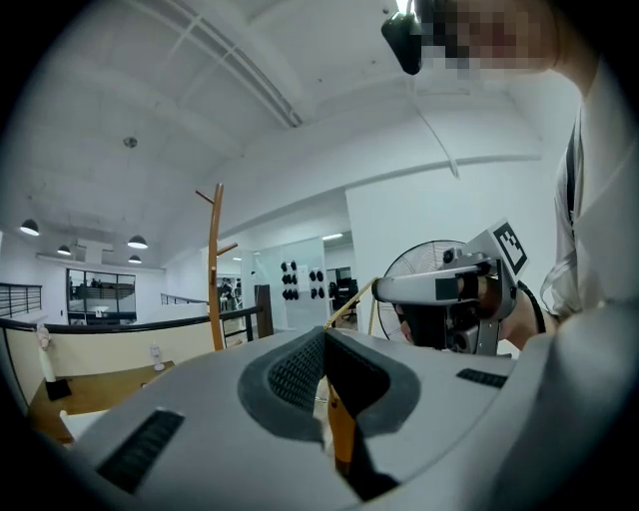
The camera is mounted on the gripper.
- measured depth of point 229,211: 88 in
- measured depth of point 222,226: 90 in
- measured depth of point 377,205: 52 in
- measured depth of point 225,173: 98 in
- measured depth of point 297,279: 155 in
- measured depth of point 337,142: 60 in
